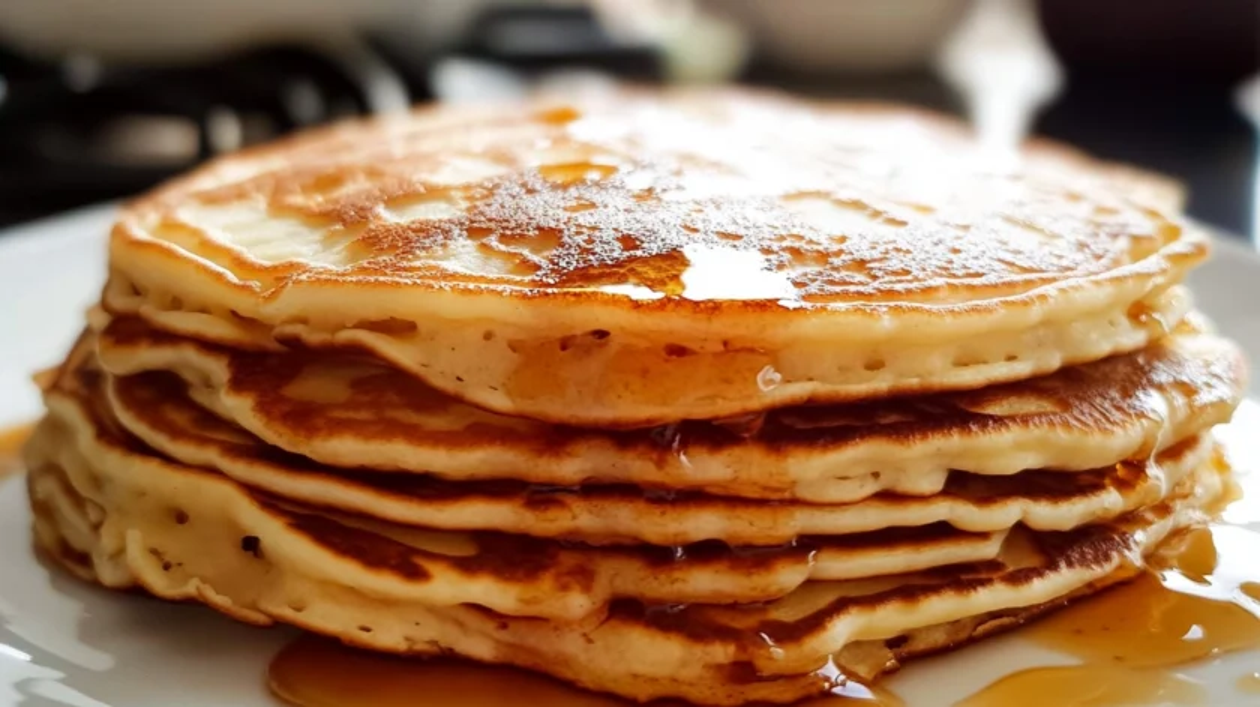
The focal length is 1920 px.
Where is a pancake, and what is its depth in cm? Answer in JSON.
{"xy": [710, 454], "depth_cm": 22.1}
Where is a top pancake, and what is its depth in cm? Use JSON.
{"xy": [660, 251], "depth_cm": 23.3}
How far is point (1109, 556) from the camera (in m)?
0.238
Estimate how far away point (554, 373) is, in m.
0.223
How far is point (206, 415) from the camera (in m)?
0.244
